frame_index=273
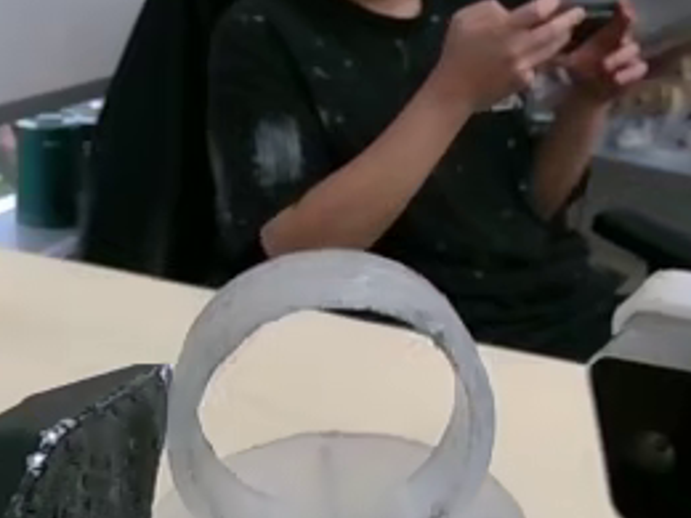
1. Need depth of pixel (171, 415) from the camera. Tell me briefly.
The range from the camera to pixel (171, 415) is 4.7 in.
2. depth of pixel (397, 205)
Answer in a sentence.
The estimated depth of pixel (397, 205) from the camera is 39.9 in.
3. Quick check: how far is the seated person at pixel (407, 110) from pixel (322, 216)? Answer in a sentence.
The segment joining the seated person at pixel (407, 110) and pixel (322, 216) has a length of 5.1 in.
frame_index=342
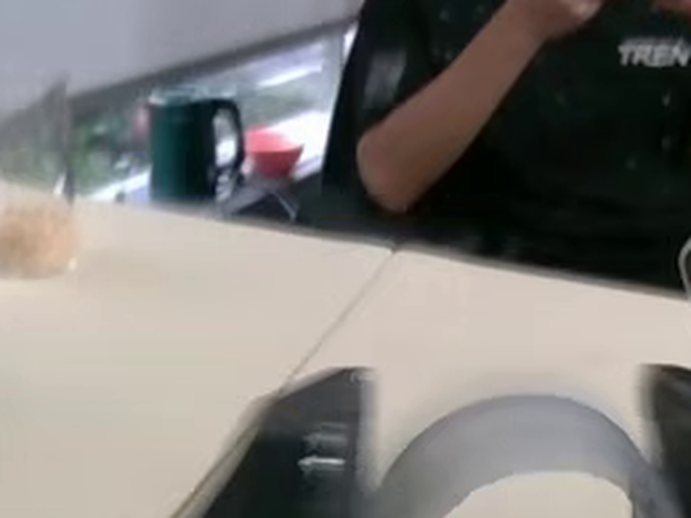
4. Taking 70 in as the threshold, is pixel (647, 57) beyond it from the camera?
no
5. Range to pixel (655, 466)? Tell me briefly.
In camera coordinates, pixel (655, 466) has a depth of 3.8 in.
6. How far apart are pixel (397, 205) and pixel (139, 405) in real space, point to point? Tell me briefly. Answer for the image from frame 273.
Pixel (397, 205) and pixel (139, 405) are 36.3 in apart.
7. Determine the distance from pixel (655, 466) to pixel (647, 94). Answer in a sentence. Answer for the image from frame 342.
The vector from pixel (655, 466) to pixel (647, 94) has a length of 39.2 in.
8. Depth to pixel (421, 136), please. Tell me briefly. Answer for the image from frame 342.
The range from the camera to pixel (421, 136) is 39.2 in.
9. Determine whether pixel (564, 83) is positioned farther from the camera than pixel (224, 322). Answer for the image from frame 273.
yes
